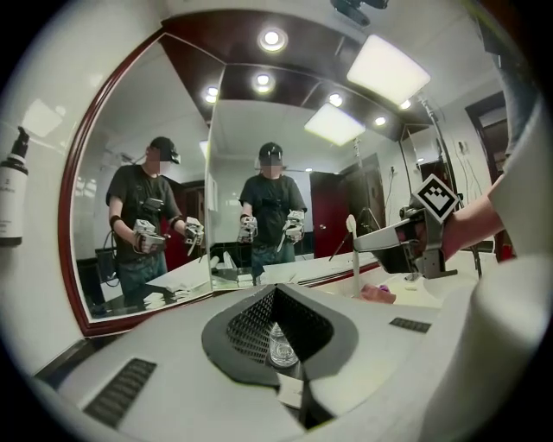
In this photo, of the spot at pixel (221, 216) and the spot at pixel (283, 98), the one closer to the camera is the spot at pixel (283, 98).
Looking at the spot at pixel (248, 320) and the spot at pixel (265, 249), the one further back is the spot at pixel (265, 249).
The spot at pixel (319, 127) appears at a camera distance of 34 inches.
